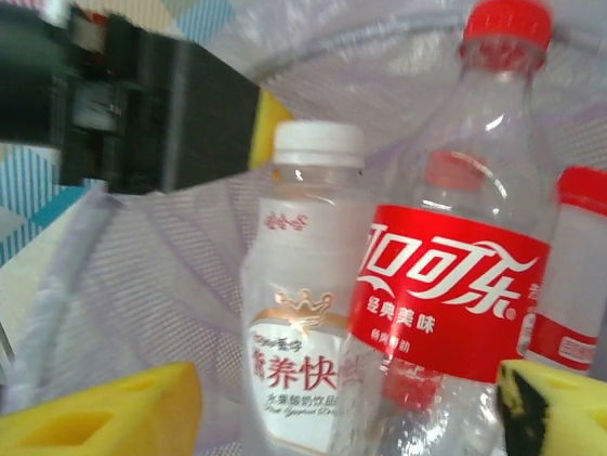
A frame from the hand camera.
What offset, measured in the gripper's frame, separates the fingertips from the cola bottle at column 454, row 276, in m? right 0.033m, then up 0.001m, then forward 0.041m
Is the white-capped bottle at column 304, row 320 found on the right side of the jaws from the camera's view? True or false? false
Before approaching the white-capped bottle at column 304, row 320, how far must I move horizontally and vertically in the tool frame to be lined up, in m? left 0.016m, then down 0.036m
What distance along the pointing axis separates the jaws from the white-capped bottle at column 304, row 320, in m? 0.066m
